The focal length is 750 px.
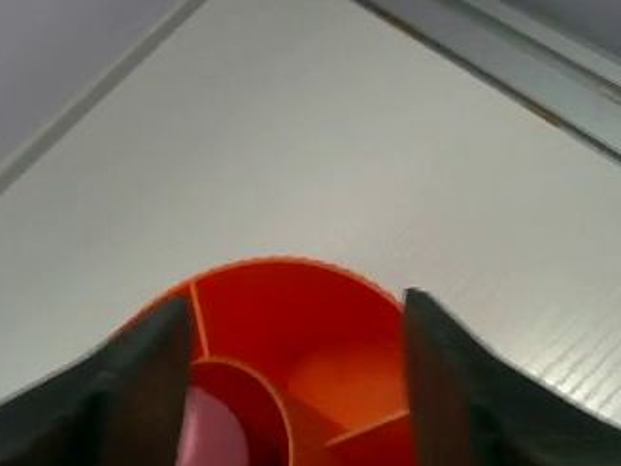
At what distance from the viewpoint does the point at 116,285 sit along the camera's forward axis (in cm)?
40.0

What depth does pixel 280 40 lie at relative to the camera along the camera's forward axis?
1.443 feet

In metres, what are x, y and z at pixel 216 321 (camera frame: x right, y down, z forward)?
(-0.033, 0.031, 0.261)

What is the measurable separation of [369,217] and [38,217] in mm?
214

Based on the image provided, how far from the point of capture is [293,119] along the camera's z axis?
1.331 ft

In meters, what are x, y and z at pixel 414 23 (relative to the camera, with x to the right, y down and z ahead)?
(0.059, -0.119, 0.421)

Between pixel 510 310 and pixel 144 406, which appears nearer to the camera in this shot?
pixel 144 406

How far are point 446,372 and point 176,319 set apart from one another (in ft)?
0.182

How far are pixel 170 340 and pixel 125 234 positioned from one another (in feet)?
0.963

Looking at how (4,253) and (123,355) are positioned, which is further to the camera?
(4,253)

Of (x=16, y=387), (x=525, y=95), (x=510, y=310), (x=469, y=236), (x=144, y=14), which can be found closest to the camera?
(x=510, y=310)

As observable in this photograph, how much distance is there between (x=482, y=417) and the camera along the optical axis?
0.086m

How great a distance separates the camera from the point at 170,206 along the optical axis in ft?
1.350

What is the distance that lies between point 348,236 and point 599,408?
136mm

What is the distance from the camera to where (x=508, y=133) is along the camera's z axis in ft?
1.139

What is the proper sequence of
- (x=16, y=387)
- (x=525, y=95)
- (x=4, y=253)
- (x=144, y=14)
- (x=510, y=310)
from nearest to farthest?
(x=510, y=310) → (x=525, y=95) → (x=16, y=387) → (x=4, y=253) → (x=144, y=14)

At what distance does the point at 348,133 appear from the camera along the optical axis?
386 mm

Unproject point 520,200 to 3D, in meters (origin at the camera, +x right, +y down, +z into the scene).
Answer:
(0.093, -0.014, 0.329)

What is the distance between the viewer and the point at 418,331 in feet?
0.436

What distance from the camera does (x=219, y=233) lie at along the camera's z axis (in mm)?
388

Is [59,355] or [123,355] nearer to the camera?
[123,355]

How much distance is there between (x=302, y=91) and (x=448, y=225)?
0.125 meters

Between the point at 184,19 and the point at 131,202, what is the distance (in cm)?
14.7
